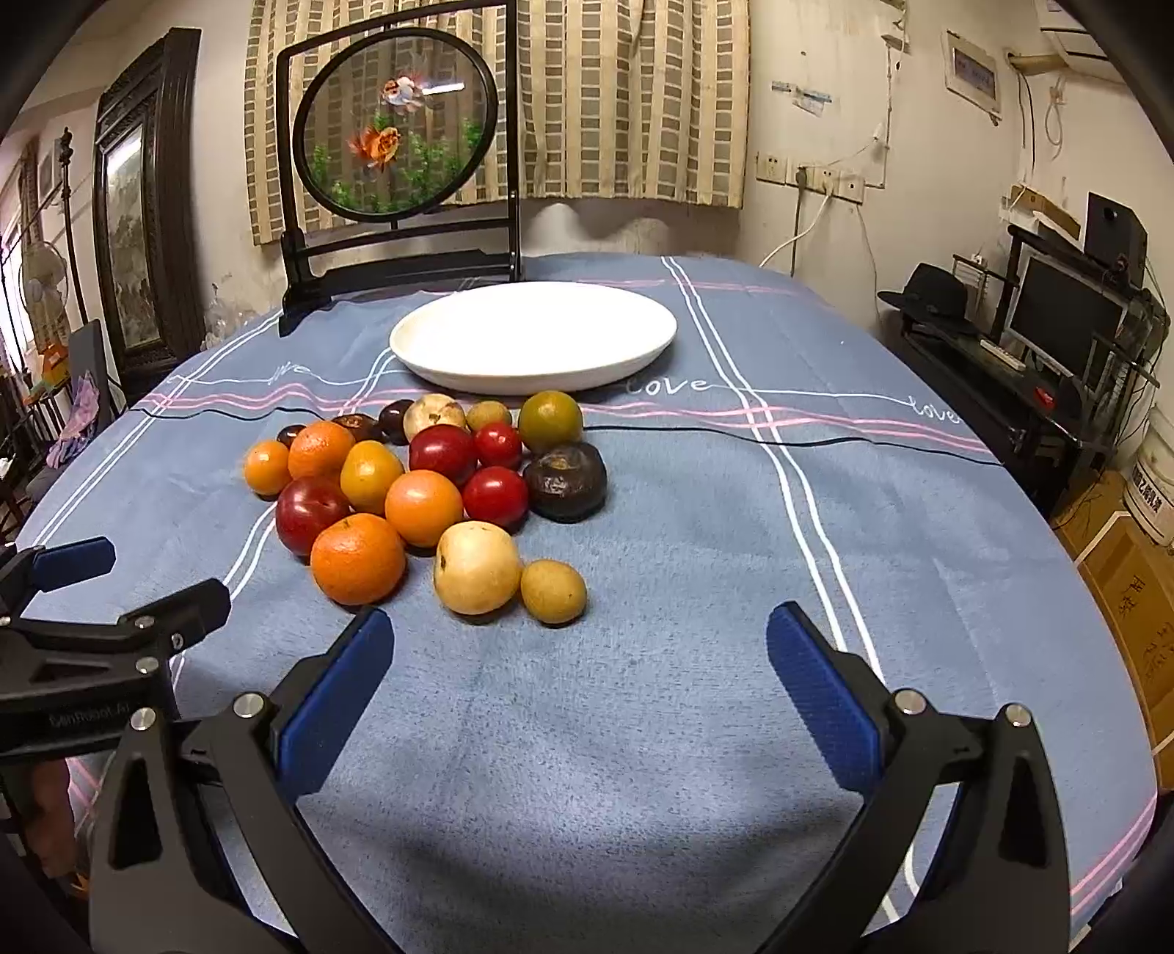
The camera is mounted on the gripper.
1. If the big red fruit at column 312, row 505 is the reference, is the white plate at column 519, row 339 farther from the camera or closer?
farther
2. camera-relative depth of the small red tomato at column 495, row 494 versus the white plate at column 519, row 339: farther or closer?
closer
3. Horizontal position check: is the big red fruit at column 312, row 505 right or left of the white plate at column 519, row 339 in the image?
left
4. Pretend the robot grabs the small red tomato at column 495, row 494 and brings it to the big red fruit at column 312, row 505. Does the gripper carry it left or right in the frame?
left
5. Would a 1 cm gap between the fingers be too small for the pale speckled fruit at column 552, row 588?
yep
6. in the photo, does the big red fruit at column 312, row 505 have to go down or up to get to the white plate at column 519, row 339?
up
